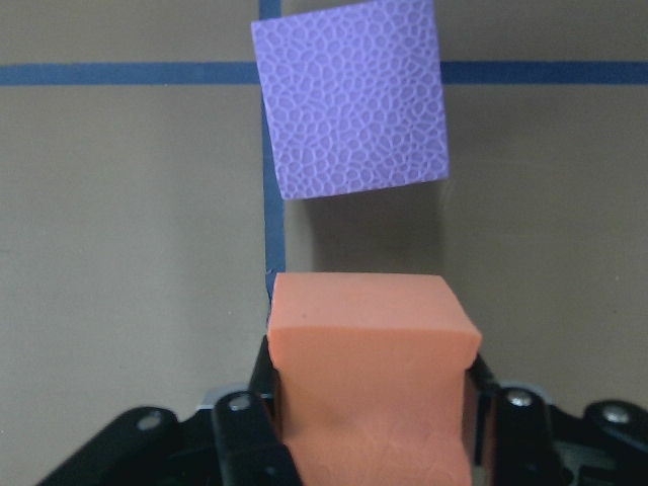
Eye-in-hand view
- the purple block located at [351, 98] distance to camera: 15.3 centimeters
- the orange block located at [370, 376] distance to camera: 13.2 centimeters
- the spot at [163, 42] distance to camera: 21.6 centimeters
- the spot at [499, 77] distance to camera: 21.3 centimeters
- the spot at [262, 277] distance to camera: 24.1 centimeters
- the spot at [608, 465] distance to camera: 9.6 centimeters
